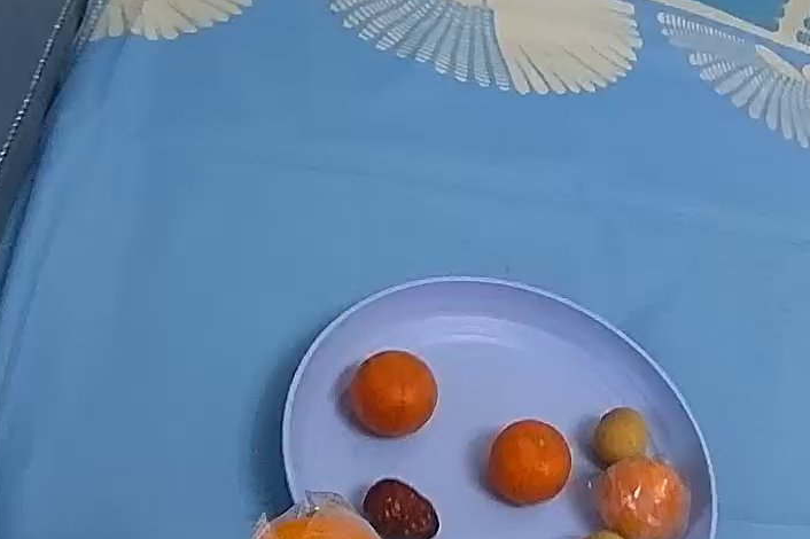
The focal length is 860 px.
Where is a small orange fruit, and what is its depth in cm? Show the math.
Pixel: (526, 470)
Edge pixels: (528, 420), (528, 504)
Span in the image = 504 − 420 = 84 px
Actual span ≈ 3.7 cm
Depth = focal length × actual span / span in the image = 860 × 3.7 / 84 = 37.9 cm
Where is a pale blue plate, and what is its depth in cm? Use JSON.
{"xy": [507, 351], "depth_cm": 41.9}
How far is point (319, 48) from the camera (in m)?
0.572
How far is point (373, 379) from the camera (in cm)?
37.5
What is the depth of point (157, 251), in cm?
43.7
